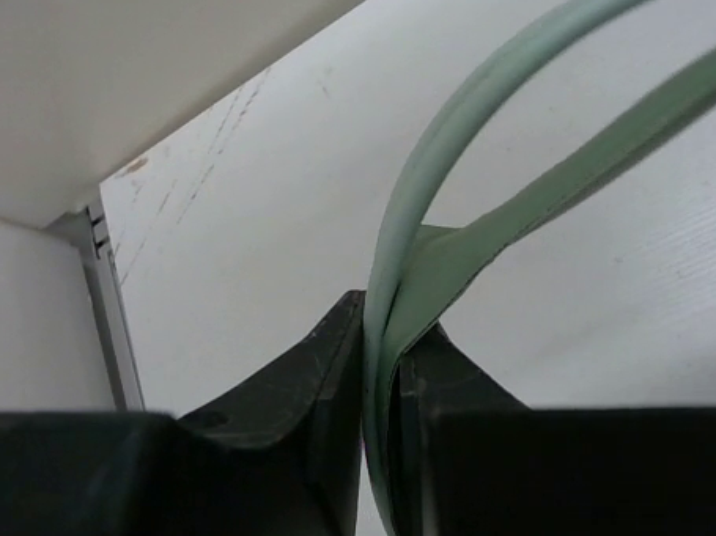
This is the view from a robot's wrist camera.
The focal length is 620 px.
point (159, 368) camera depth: 62.3 centimeters
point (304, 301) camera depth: 55.5 centimeters
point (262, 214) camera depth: 59.5 centimeters
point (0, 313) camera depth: 66.3 centimeters
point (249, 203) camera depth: 60.5 centimeters
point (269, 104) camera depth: 61.5 centimeters
